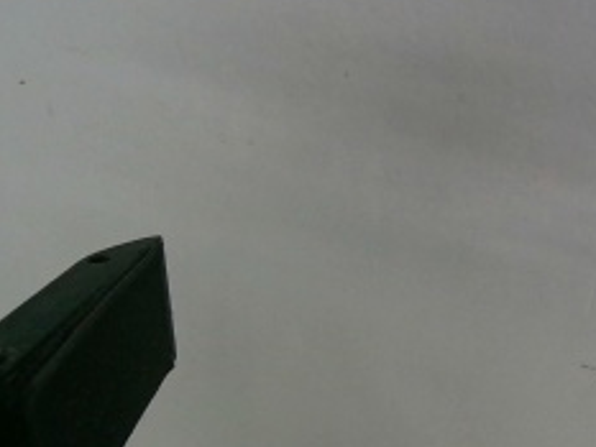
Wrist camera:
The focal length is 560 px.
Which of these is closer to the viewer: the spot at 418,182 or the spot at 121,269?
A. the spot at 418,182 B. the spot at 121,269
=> B
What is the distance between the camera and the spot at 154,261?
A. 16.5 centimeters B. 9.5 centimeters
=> B
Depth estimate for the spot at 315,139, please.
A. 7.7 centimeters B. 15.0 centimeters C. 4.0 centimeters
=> B
